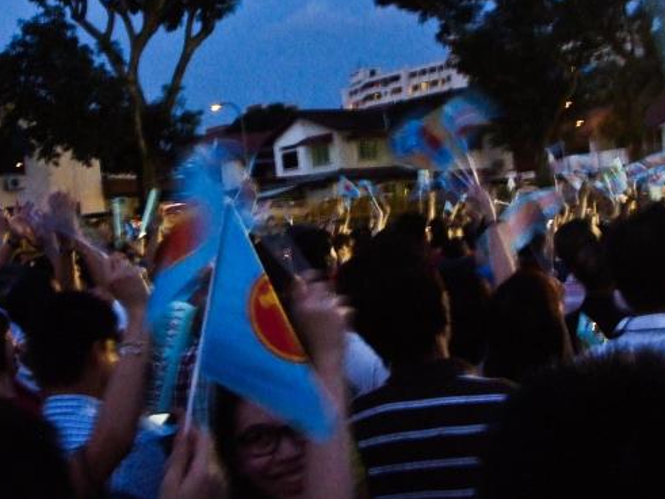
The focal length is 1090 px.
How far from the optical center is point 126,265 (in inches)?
122

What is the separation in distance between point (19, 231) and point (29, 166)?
31.5m

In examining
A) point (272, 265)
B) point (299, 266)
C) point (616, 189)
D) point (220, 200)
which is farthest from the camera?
point (616, 189)

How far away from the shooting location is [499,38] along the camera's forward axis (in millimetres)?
30815

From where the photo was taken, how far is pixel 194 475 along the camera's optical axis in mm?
1848

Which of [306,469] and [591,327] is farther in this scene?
[591,327]

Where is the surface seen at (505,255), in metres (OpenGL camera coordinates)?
(0.73, -0.02, -4.61)

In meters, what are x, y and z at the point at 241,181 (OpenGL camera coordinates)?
(-0.31, 0.23, -3.71)

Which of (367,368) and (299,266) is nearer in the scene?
(367,368)

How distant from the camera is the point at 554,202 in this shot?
821cm

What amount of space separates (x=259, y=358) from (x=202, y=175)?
50 centimetres

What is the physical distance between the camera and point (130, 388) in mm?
2596

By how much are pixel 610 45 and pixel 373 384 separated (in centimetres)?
2871

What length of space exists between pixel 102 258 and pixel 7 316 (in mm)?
679

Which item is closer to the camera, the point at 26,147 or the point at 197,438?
the point at 197,438

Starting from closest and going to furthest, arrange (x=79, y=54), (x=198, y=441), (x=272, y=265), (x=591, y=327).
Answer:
(x=198, y=441)
(x=272, y=265)
(x=591, y=327)
(x=79, y=54)

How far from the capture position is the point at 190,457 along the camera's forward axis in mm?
1899

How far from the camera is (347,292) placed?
3000mm

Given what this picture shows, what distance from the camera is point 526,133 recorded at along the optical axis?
31.1 meters

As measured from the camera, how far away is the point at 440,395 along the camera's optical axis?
2.58 m

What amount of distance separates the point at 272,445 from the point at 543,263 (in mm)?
4483

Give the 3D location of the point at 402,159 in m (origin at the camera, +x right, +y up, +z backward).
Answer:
(0.63, 0.80, -9.66)

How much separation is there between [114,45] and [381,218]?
12085mm
